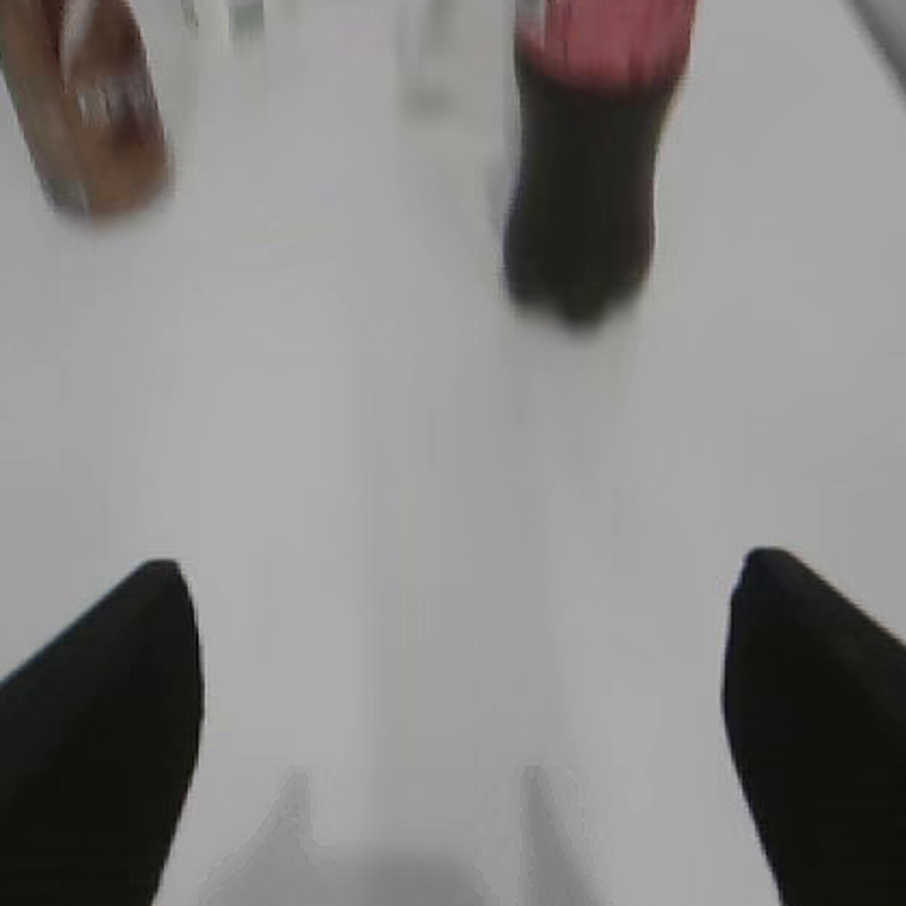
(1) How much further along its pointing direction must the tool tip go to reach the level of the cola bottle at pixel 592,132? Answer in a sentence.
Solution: Ignoring sideways offset, the cola bottle at pixel 592,132 is ahead of the fingertips along the gripper's pointing direction by 10.5 inches.
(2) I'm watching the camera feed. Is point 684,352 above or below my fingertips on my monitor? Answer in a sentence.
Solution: In the frame, point 684,352 is above the fingertips.
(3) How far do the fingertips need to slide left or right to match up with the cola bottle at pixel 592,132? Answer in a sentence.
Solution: Laterally, the cola bottle at pixel 592,132 lies away from the gripper tips by 1.8 inches right.
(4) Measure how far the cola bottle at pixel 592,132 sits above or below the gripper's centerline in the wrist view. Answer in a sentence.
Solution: In the gripper's frame, the cola bottle at pixel 592,132 sits relative to its pointing line, up or down, at 0.5 inches up.
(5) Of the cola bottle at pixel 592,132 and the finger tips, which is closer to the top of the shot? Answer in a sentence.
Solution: The cola bottle at pixel 592,132 is closer to the top edge than the finger tips.
